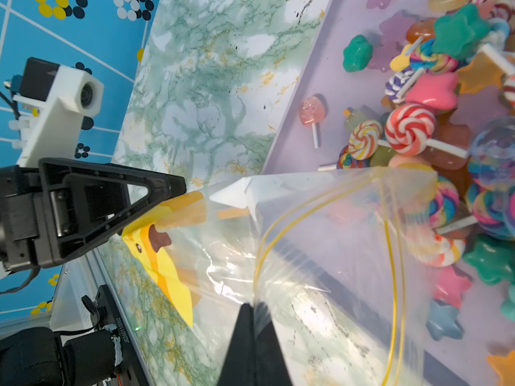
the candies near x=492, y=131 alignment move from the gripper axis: right: 11.0 centimetres, then up: 5.4 centimetres
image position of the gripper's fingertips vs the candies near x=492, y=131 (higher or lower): lower
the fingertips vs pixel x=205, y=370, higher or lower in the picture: higher
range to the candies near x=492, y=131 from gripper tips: 13.1 centimetres
